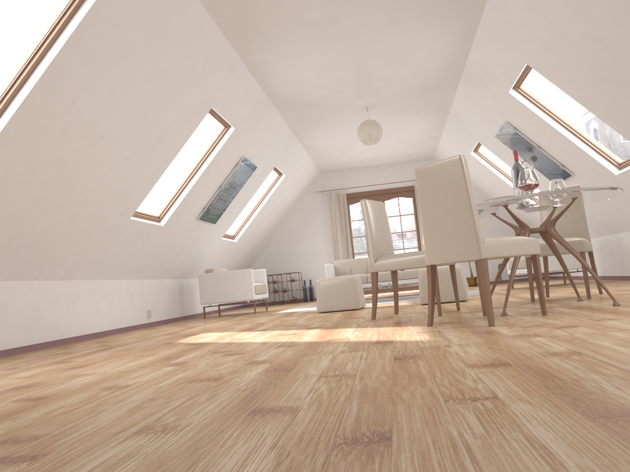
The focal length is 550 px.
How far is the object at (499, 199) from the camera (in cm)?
376.0
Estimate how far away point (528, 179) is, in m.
3.589
